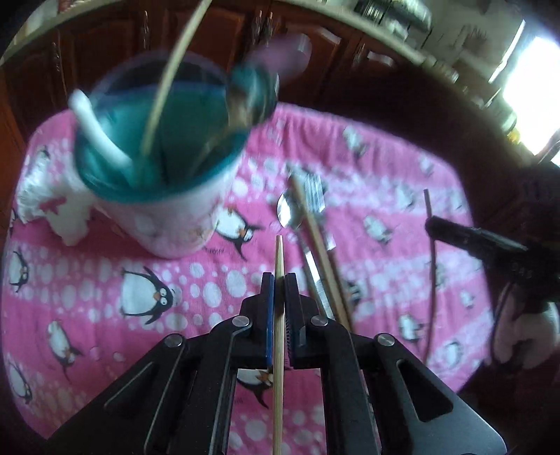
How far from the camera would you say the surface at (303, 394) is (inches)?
5.9in
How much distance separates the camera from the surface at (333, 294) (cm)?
20.6cm
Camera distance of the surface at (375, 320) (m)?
0.204m
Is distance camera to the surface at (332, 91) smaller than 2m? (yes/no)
yes
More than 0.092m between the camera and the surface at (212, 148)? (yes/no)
yes
